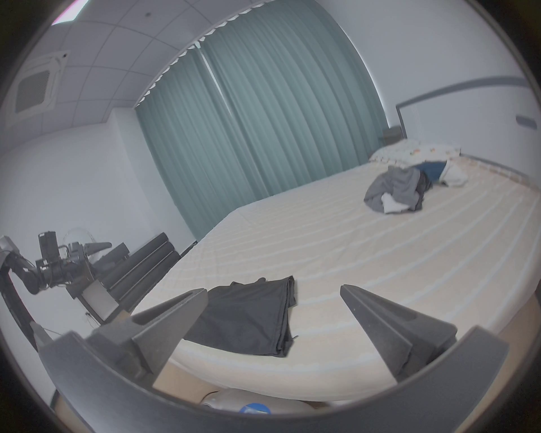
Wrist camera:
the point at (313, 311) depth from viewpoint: 0.9 ft
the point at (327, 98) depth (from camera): 4.1 ft
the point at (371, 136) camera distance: 4.4 ft
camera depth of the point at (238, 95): 4.6 ft
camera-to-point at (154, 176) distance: 6.6 ft
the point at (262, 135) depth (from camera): 5.2 ft
